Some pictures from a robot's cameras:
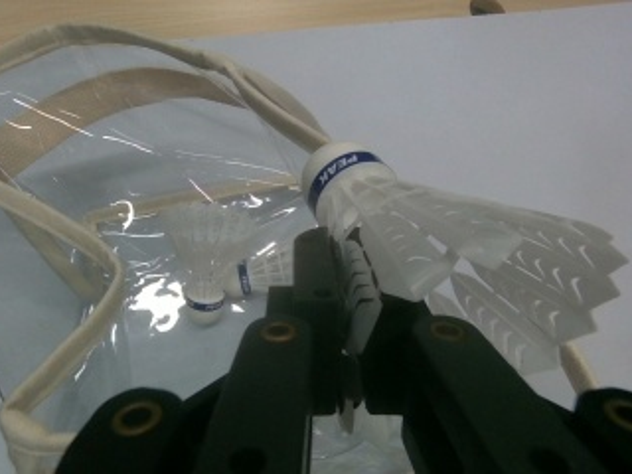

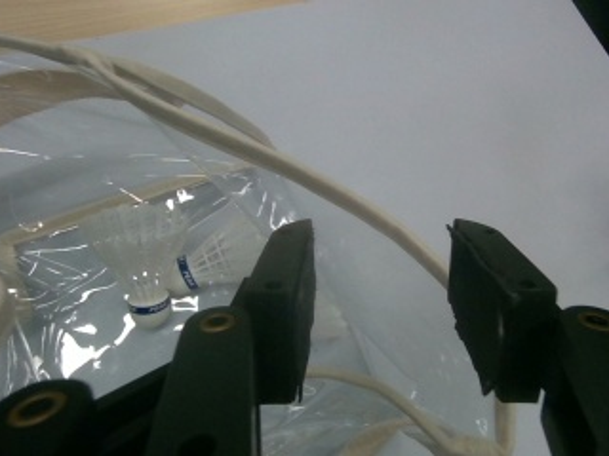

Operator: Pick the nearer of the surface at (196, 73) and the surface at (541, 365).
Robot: The surface at (541, 365)
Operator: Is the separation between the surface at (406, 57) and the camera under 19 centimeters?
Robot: No
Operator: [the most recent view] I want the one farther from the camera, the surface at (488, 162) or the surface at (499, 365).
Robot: The surface at (488, 162)
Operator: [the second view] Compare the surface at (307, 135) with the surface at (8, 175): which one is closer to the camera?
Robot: The surface at (8, 175)
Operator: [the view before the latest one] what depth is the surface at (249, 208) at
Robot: About 33.8 centimeters
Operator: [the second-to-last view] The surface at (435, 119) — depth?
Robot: About 41.8 centimeters
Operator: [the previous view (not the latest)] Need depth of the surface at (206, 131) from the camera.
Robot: About 34.9 centimeters
